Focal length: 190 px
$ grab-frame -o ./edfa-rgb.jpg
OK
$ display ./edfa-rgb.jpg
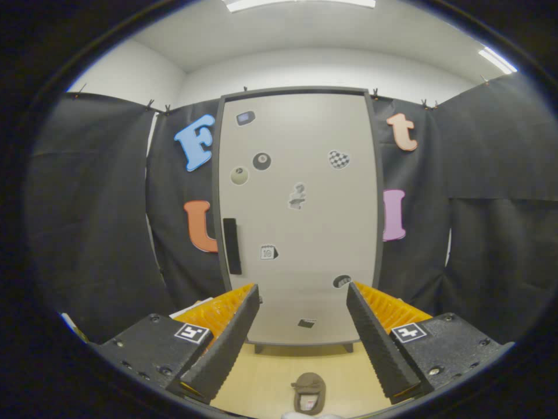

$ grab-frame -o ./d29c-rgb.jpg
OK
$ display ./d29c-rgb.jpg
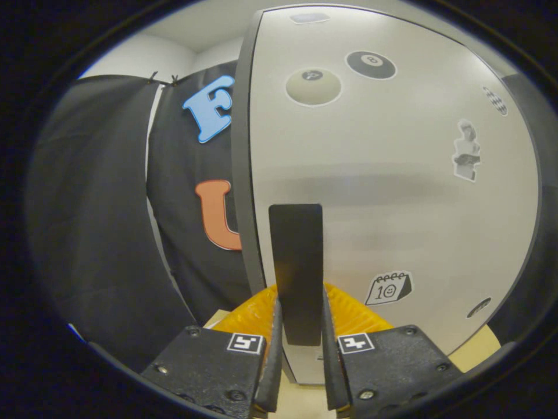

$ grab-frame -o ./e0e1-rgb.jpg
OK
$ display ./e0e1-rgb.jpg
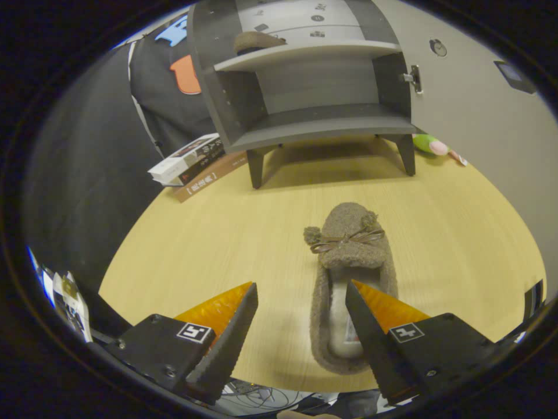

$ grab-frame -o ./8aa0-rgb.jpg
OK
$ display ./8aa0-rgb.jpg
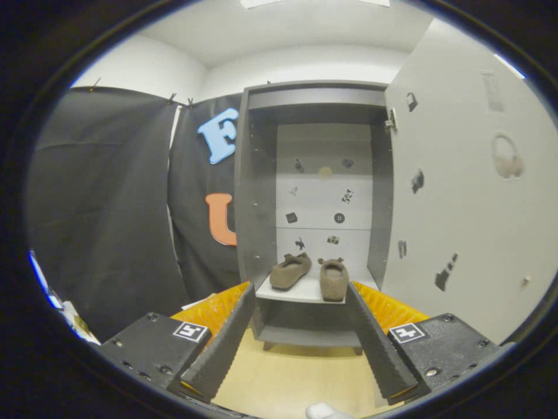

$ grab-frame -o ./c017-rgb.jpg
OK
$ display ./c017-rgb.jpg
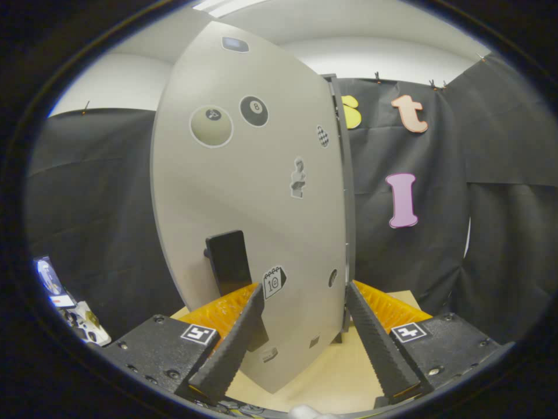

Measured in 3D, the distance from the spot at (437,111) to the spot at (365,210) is 781 millimetres.
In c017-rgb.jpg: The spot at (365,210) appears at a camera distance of 823 millimetres.
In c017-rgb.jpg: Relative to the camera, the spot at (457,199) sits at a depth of 640 millimetres.
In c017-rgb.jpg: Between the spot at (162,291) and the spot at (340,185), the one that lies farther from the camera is the spot at (162,291).
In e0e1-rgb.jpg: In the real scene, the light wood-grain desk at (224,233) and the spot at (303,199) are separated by 156 millimetres, point to point.
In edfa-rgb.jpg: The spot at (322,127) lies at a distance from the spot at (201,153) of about 811 millimetres.
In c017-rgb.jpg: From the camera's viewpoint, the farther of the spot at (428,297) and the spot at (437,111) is the spot at (428,297).
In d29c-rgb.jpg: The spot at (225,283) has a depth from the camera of 714 millimetres.
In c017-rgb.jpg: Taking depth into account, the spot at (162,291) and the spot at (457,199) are 1815 millimetres apart.
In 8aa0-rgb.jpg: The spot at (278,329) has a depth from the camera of 499 millimetres.
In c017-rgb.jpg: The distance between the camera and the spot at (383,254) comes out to 818 millimetres.
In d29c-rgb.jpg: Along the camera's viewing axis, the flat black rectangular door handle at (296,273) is 108 millimetres out.
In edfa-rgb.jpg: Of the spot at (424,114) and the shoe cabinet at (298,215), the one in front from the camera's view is the shoe cabinet at (298,215).
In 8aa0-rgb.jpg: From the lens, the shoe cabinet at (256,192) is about 521 millimetres away.
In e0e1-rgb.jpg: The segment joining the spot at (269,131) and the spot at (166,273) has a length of 344 millimetres.
